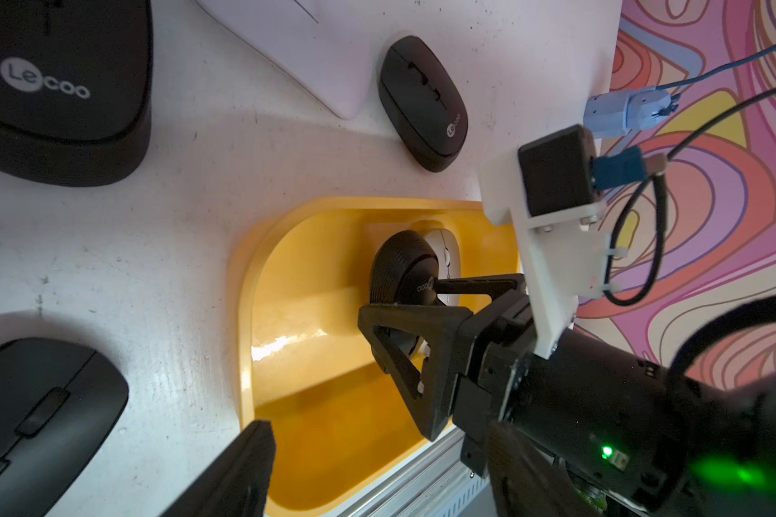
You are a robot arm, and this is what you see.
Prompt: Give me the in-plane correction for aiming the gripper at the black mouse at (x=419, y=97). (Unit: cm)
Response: right: 3.1 centimeters, then up: 9.2 centimeters

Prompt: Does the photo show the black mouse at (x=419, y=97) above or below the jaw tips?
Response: above

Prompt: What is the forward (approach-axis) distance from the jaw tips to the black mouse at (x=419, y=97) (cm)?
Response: 18.7 centimeters

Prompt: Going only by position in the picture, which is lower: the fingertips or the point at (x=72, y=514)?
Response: the point at (x=72, y=514)

